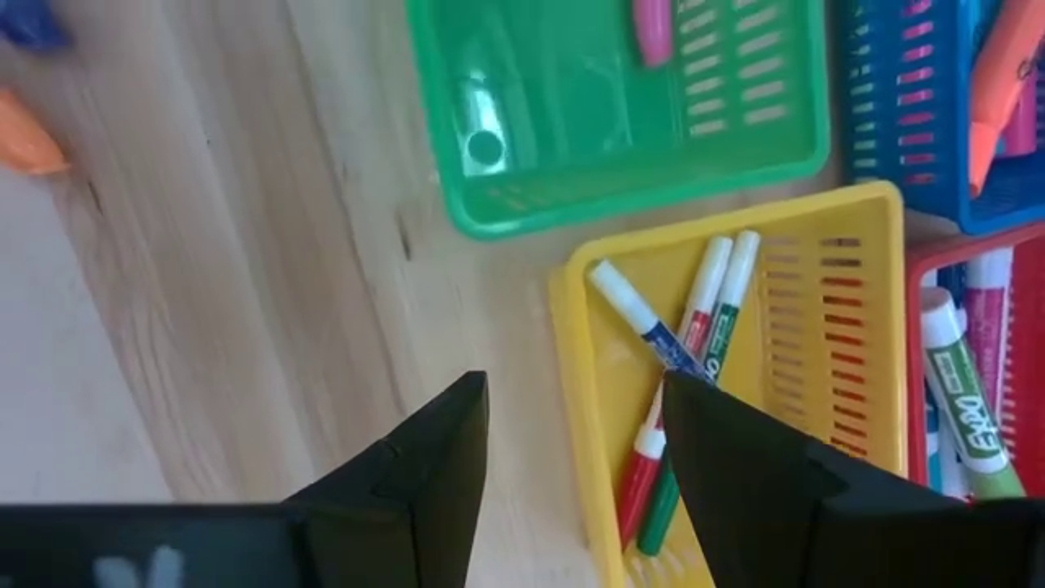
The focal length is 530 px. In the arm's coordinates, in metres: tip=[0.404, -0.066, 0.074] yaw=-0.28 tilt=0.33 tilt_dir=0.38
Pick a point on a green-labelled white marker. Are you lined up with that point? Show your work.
Green-labelled white marker: pixel (964, 392)
Going straight down, the gripper lands at: (490, 311)
Error right in the picture ≈ 0.192 m
Error up in the picture ≈ -0.036 m
Picture right, in the arm's axes = (cos(yaw), sin(yaw)) = (cos(-0.28), sin(-0.28)) = (0.961, -0.276)
Picture up, in the arm's axes = (-sin(yaw), cos(yaw)) = (0.276, 0.961)
Move = error right × picture right + error up × picture up = 0.192 × (0.961, -0.276) + (-0.036) × (0.276, 0.961) = (0.175, -0.088) m
Goal = tip + move = (0.404, -0.066) + (0.175, -0.088) = (0.579, -0.154) m
Distance to move = √(0.175² + (-0.088)²) = 0.196 m
Lined up (within 0.02 m)? 0.196 ≥ 0.02, so no
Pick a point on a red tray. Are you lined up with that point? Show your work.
Red tray: pixel (931, 260)
Going straight down, the gripper lands at: (490, 311)
Error right in the picture ≈ 0.136 m
Error up in the picture ≈ 0.020 m
Picture right, in the arm's axes = (cos(yaw), sin(yaw)) = (cos(-0.28), sin(-0.28)) = (0.961, -0.276)
Picture up, in the arm's axes = (-sin(yaw), cos(yaw)) = (0.276, 0.961)
Move = error right × picture right + error up × picture up = 0.136 × (0.961, -0.276) + 0.020 × (0.276, 0.961) = (0.136, -0.018) m
Goal = tip + move = (0.404, -0.066) + (0.136, -0.018) = (0.540, -0.084) m
Distance to move = √(0.136² + (-0.018)²) = 0.137 m
Lined up (within 0.02 m)? 0.137 ≥ 0.02, so no
